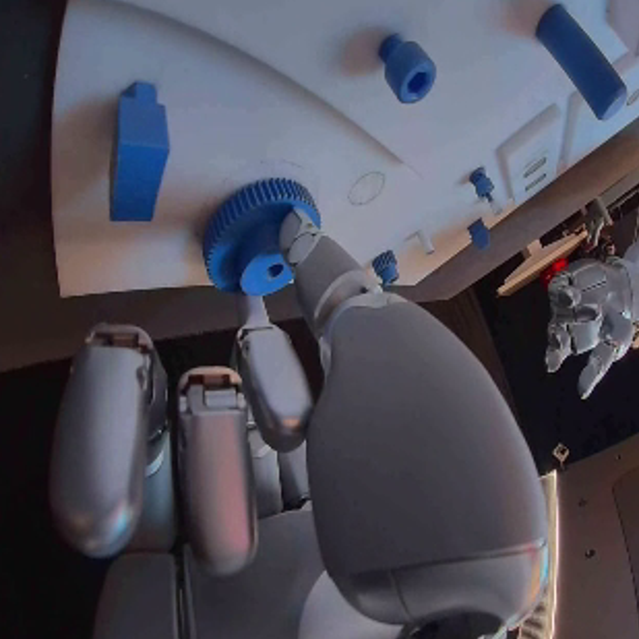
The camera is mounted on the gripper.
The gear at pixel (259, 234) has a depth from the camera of 12 centimetres.
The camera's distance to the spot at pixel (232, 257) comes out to 13 centimetres.
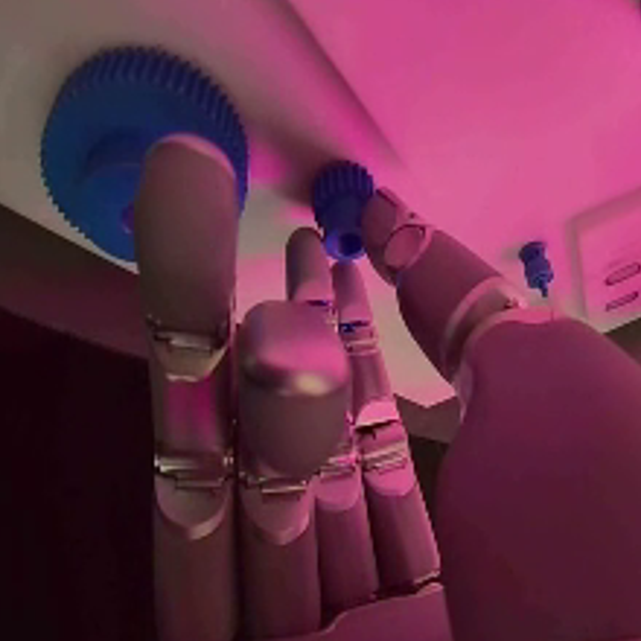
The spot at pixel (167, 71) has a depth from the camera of 9 centimetres.
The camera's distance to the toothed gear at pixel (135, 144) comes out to 10 centimetres.
